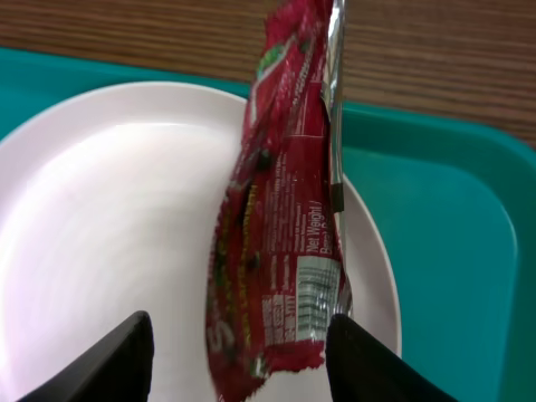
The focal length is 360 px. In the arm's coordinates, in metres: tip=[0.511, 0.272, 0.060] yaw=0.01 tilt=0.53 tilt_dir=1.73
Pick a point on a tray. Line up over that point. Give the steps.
Tray: at (476, 210)
Spot straight below the gripper: (243, 313)
Offset right in the image: about 0.092 m
Offset up in the image: about 0.036 m
Image right, in the arm's axes = (cos(yaw), sin(yaw)) = (cos(0.01), sin(0.01)) = (1.000, 0.010)
Image up, in the arm's axes = (-sin(yaw), cos(yaw)) = (-0.010, 1.000)
Move = offset right * image right + offset up * image up = 0.092 * (1.000, 0.010) + 0.036 * (-0.010, 1.000) = (0.092, 0.037) m
Goal = tip + move = (0.511, 0.272) + (0.092, 0.037) = (0.603, 0.309) m
Distance to move = sqrt(0.092^2 + 0.037^2) = 0.099 m
Lined up already (within 0.02 m)? 0.099 >= 0.02, so no
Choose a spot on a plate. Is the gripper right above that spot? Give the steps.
Plate: at (68, 246)
Spot straight below the gripper: (243, 313)
Offset right in the image: about -0.079 m
Offset up in the image: about 0.020 m
Image right, in the arm's axes = (cos(yaw), sin(yaw)) = (cos(0.01), sin(0.01)) = (1.000, 0.010)
Image up, in the arm's axes = (-sin(yaw), cos(yaw)) = (-0.010, 1.000)
Move = offset right * image right + offset up * image up = -0.079 * (1.000, 0.010) + 0.020 * (-0.010, 1.000) = (-0.079, 0.019) m
Goal = tip + move = (0.511, 0.272) + (-0.079, 0.019) = (0.432, 0.291) m
Distance to move = sqrt((-0.079)^2 + 0.019^2) = 0.081 m
Lined up (within 0.02 m)? 0.081 >= 0.02, so no
